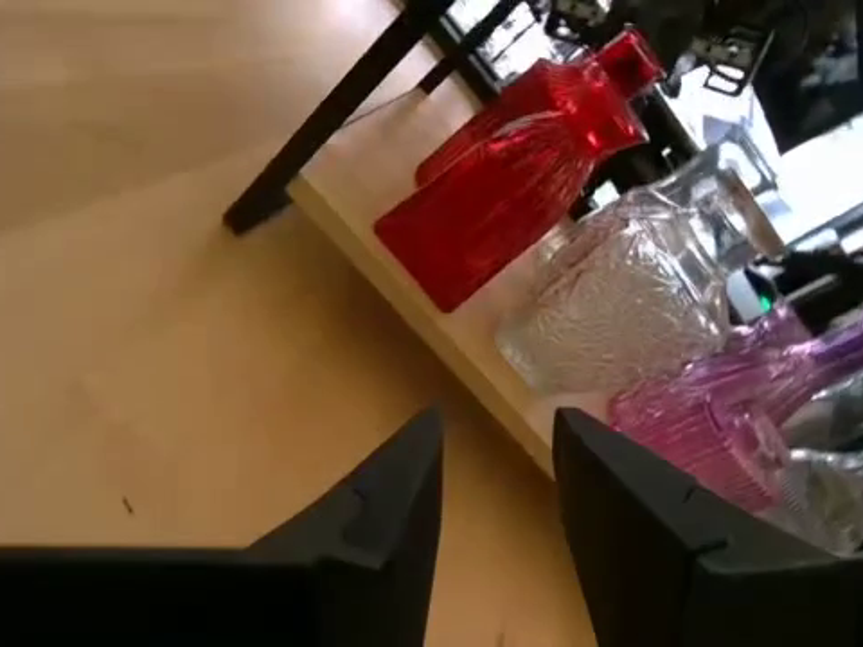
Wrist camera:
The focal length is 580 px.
The red vase seen at (482, 212) is roughly 1.8 inches across.
The true length of the red vase seen at (482, 212), not its pixel size, is 4.5 inches.
